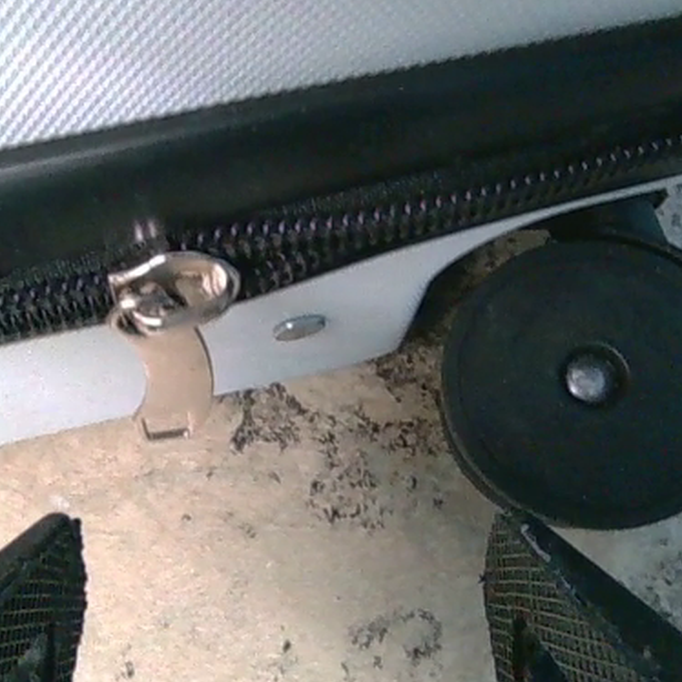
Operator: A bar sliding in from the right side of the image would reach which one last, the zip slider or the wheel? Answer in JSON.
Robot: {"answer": "the zip slider"}
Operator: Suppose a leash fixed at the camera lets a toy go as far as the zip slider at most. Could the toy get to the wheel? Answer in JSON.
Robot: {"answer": "no"}
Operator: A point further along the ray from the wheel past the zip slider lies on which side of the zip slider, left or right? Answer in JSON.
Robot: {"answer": "left"}
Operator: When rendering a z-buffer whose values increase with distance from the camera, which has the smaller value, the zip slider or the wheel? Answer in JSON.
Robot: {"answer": "the zip slider"}
